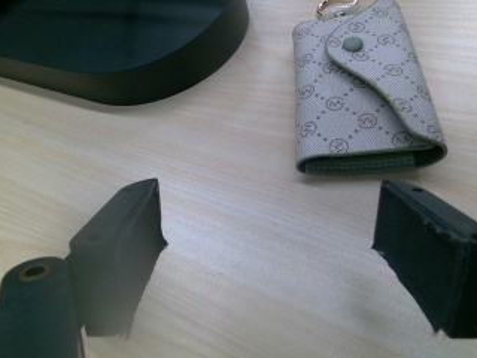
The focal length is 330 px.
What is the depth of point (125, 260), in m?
0.071
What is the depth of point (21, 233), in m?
0.184
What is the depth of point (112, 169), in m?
0.195
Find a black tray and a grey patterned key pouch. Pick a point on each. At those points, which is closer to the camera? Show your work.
Black tray: pixel (122, 52), depth ≈ 25.4 cm
Grey patterned key pouch: pixel (368, 124), depth ≈ 14.8 cm
Depths: 14.8 < 25.4
Closer to the camera: grey patterned key pouch
